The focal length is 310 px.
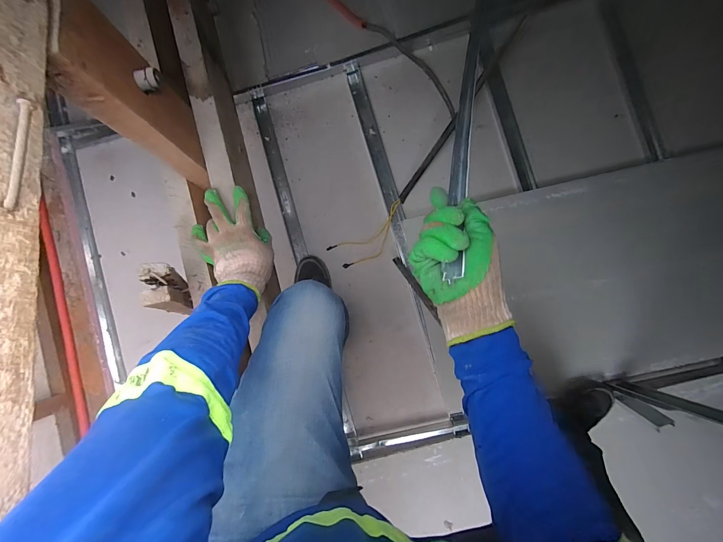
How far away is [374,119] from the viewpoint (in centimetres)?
103.5

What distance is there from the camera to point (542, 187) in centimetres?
99.3

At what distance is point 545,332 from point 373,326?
53.7 centimetres

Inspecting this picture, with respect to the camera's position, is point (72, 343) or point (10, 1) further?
point (72, 343)

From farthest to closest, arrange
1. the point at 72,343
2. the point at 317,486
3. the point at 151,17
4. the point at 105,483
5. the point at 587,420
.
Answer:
1. the point at 72,343
2. the point at 587,420
3. the point at 151,17
4. the point at 317,486
5. the point at 105,483

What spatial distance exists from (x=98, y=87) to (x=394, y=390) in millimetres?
947

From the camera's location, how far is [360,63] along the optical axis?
1.035 m

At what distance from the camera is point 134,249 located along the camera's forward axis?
41.16 inches

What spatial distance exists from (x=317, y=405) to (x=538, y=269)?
83.3 cm

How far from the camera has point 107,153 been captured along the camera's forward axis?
100.8 centimetres

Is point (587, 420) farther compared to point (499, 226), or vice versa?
point (499, 226)

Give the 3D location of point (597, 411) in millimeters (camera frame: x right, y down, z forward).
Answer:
(629, 376, 835)

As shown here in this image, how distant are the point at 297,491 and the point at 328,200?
0.812m

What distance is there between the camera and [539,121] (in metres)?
1.092

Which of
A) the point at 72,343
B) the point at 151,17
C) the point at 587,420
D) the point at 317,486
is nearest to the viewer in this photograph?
the point at 317,486

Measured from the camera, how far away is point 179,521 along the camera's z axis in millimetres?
155

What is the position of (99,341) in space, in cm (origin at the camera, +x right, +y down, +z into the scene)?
(-83.1, 22.5, 99.5)

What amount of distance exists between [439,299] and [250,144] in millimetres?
934

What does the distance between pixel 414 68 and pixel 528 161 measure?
48.1 cm

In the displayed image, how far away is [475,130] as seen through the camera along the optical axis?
103.3cm

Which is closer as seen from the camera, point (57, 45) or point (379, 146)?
point (57, 45)

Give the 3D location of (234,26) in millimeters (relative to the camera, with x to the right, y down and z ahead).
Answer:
(-402, -778, 996)

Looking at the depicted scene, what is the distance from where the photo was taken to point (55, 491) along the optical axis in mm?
146
